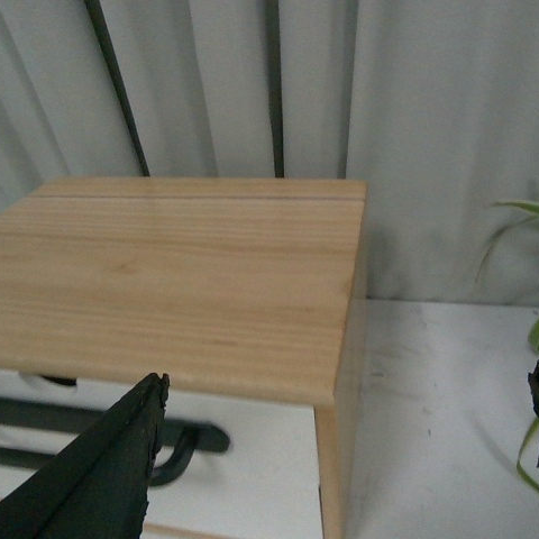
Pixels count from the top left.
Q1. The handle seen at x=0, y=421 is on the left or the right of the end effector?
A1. My answer: left.

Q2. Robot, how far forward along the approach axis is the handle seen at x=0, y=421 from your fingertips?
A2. Estimated 5.0 inches.

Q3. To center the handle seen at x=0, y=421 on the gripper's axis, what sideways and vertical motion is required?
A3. It's 7.9 inches left and 6.3 inches down in the gripper's frame.

